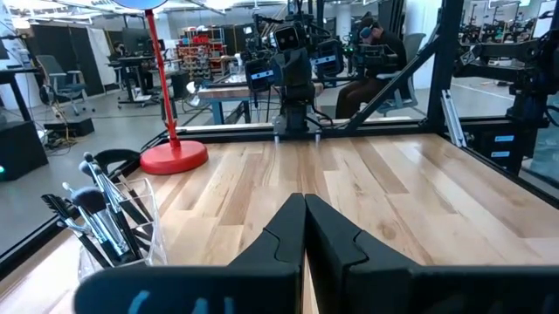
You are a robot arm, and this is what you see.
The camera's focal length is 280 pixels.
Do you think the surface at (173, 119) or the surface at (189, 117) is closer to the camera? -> the surface at (173, 119)
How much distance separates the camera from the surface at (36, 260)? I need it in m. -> roughly 0.359 m
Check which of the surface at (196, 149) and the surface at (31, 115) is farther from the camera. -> the surface at (31, 115)
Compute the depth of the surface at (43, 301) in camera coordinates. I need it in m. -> roughly 0.299 m
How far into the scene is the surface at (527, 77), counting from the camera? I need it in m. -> roughly 0.700 m
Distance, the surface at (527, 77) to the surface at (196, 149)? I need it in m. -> roughly 0.832 m
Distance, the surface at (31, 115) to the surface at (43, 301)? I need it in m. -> roughly 4.614 m
